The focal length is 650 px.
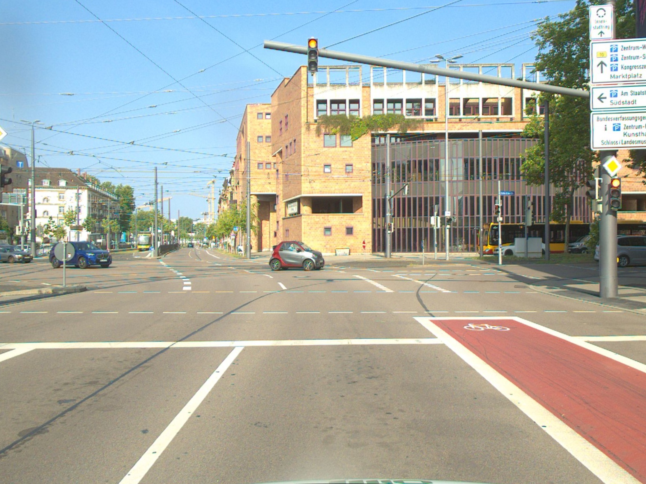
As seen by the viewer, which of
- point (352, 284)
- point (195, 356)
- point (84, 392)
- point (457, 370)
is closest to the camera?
point (84, 392)

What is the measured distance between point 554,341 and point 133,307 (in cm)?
919

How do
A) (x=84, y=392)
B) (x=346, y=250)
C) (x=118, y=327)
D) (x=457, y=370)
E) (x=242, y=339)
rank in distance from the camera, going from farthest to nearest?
(x=346, y=250) > (x=118, y=327) > (x=242, y=339) > (x=457, y=370) > (x=84, y=392)

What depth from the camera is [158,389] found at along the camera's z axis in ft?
22.1

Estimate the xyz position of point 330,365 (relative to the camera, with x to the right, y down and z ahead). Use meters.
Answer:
(0.09, 1.44, 7.97)

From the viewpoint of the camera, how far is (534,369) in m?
7.63

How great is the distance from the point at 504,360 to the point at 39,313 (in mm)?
9532

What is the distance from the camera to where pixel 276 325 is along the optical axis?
38.3 feet

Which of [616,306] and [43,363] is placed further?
[616,306]

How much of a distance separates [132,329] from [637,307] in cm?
1137

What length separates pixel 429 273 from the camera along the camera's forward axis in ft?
97.0

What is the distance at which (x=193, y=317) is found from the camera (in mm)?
13024

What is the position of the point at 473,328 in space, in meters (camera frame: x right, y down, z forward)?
(2.65, 1.45, 11.39)

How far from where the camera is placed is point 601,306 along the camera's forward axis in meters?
15.8

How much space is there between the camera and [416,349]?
9093 mm

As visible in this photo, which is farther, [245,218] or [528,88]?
[245,218]

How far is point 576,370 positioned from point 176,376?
4.64 m

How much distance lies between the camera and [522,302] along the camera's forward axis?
1663 cm

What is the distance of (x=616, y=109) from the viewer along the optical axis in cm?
1777

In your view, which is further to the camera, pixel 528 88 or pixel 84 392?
pixel 528 88

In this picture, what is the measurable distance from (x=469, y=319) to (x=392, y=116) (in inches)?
2410

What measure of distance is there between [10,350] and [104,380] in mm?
2617

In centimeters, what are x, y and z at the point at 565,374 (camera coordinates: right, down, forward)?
(276, 145, 736)
